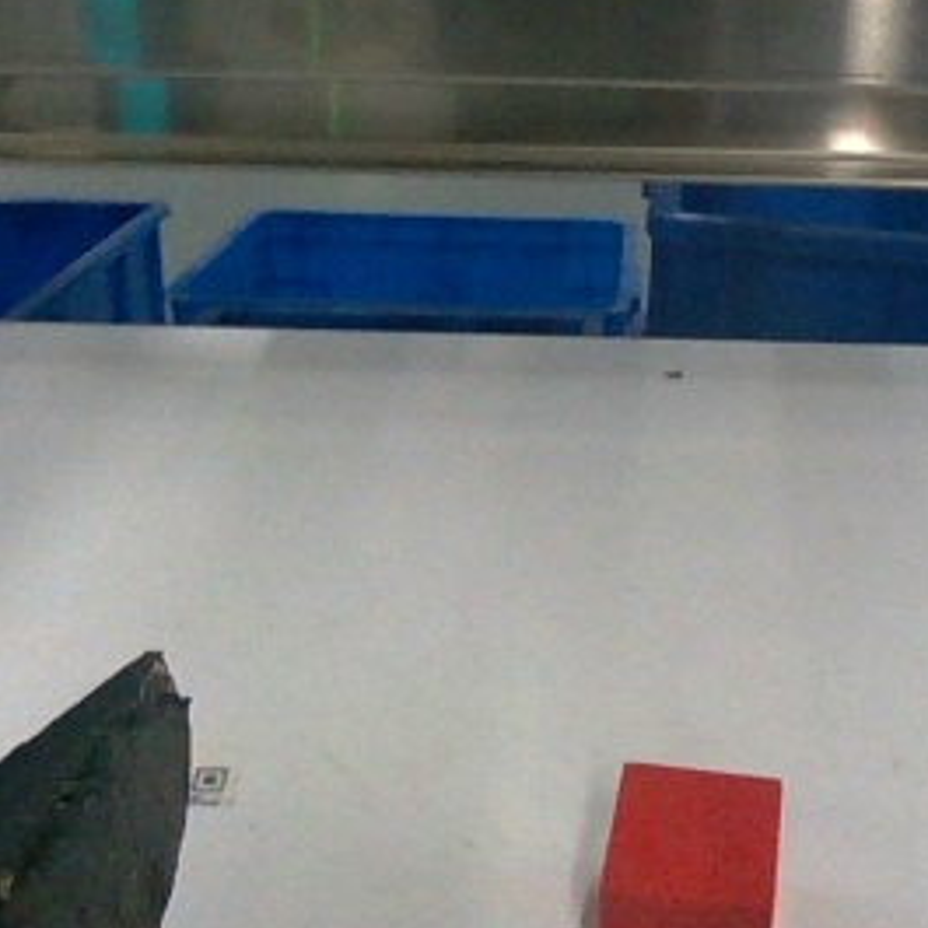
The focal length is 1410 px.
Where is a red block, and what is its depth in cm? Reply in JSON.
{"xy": [688, 894], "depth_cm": 28.1}
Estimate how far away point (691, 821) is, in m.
0.30
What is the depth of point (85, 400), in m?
0.51
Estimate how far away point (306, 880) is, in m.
0.33
